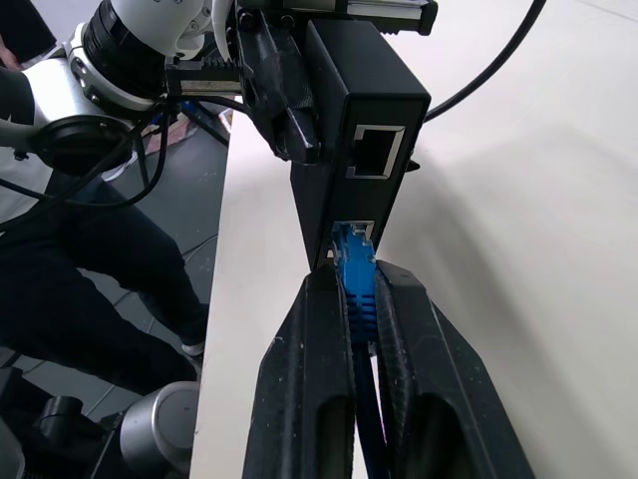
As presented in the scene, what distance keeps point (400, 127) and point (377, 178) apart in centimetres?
1.4

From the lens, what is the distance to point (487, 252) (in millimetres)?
228

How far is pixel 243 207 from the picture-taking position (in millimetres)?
346

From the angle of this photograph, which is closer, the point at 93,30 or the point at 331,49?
the point at 331,49

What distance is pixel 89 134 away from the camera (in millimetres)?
252

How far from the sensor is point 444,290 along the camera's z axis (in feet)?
0.73

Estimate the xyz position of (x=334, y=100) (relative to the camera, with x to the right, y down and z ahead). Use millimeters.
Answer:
(5, -32, 90)

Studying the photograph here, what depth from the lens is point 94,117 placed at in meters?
0.25

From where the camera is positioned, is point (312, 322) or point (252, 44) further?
point (252, 44)

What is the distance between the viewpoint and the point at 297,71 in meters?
0.10

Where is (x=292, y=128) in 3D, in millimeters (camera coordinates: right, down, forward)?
(-5, -28, 99)

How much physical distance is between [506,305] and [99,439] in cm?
39.7

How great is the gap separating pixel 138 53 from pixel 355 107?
20.4 cm

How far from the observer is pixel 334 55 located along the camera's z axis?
9.5cm

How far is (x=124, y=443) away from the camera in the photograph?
13.57 inches

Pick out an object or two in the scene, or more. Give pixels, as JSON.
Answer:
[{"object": "blue Ethernet cable", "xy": [356, 284]}]

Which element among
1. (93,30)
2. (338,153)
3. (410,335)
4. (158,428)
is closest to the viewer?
(410,335)
